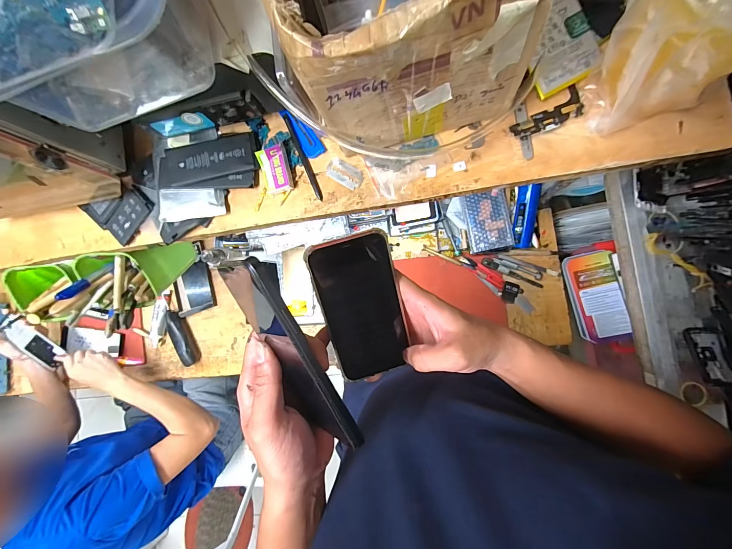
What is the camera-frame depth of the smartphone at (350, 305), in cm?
31.6
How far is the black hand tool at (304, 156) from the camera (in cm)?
35.0
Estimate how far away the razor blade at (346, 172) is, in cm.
34.4
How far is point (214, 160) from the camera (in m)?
0.35
